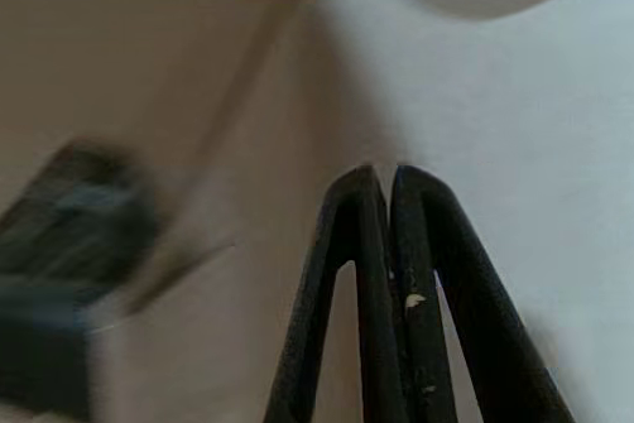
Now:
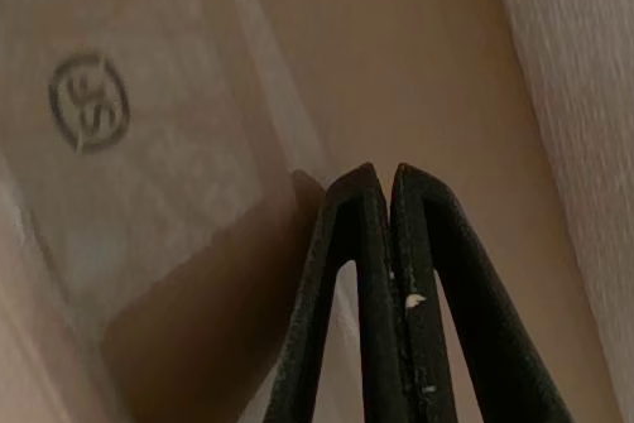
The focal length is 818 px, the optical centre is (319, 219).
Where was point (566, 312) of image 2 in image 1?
[272, 86]
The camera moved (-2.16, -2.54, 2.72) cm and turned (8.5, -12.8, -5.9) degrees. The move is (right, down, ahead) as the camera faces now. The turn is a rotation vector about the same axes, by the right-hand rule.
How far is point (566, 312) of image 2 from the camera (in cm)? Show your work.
Match in image 1: (272, 86)
Lens distortion: small
Corrected for the turn = (272, 86) rotated by (-8.5, 12.8, 5.9) degrees = (463, 213)
Shift in x = 463 − 566 = -103 px
Pixels from centre = 463 − 319 = 144 px
Depth = (focal length × move right − pixels from centre × move ahead) ÷ shift = (818 × (-2.16) − 144 × 2.72) ÷ (-103) = (-1766.88 − 391.68) ÷ (-103) = -2158.56 ÷ (-103) = 21.0 cm
